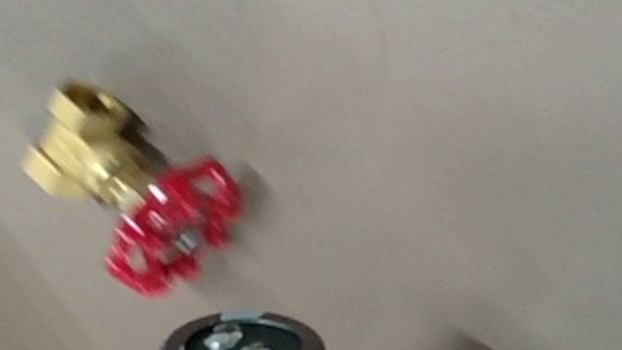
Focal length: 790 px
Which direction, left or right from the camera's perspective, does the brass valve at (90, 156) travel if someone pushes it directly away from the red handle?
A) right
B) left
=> B) left
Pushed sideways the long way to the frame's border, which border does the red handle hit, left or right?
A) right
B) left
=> A) right
